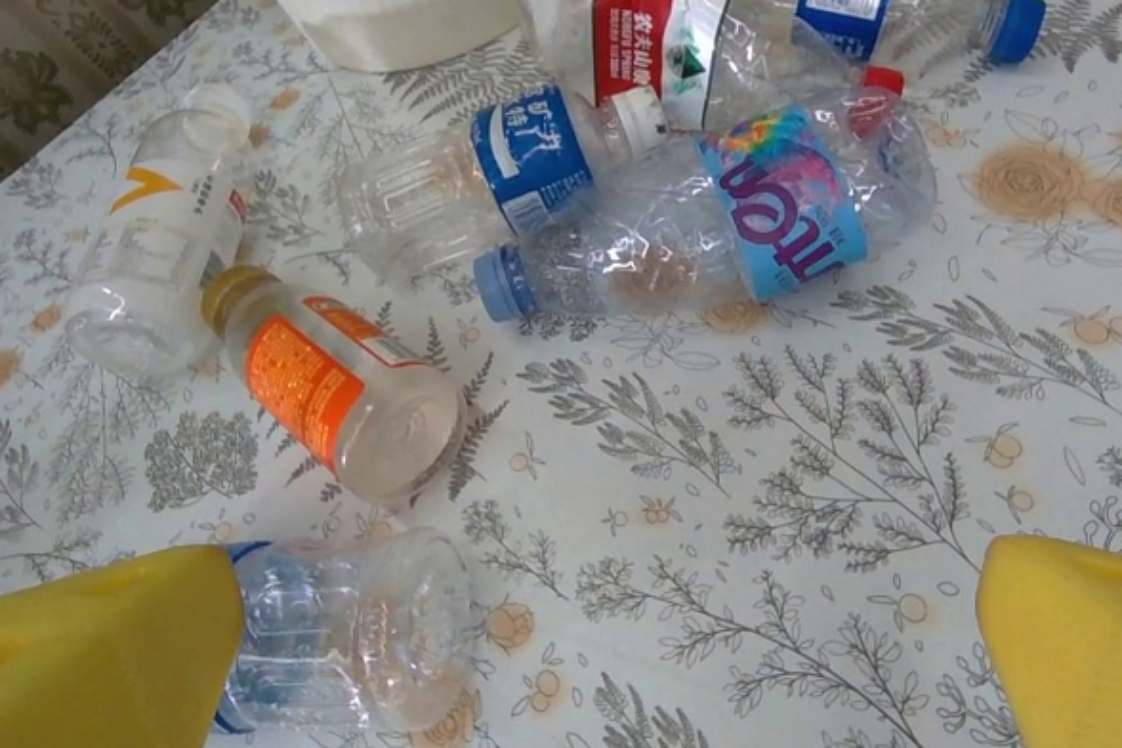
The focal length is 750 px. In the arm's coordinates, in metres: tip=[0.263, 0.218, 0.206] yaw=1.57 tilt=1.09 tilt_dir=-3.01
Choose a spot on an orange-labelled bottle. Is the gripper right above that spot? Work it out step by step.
Orange-labelled bottle: pixel (329, 392)
Spot straight below the gripper: (756, 737)
Error right in the picture ≈ -0.141 m
Error up in the picture ≈ 0.115 m
Picture right, in the arm's axes = (cos(yaw), sin(yaw)) = (cos(1.57), sin(1.57)) = (0.001, 1.000)
Picture up, in the arm's axes = (-sin(yaw), cos(yaw)) = (-1.000, 0.001)
Move = error right * picture right + error up * picture up = -0.141 * (0.001, 1.000) + 0.115 * (-1.000, 0.001) = (-0.115, -0.141) m
New position = tip + move = (0.263, 0.218) + (-0.115, -0.141) = (0.148, 0.077) m
Distance to move = sqrt((-0.115)^2 + (-0.141)^2) = 0.182 m
Lined up (within 0.02 m)? 0.182 >= 0.02, so no
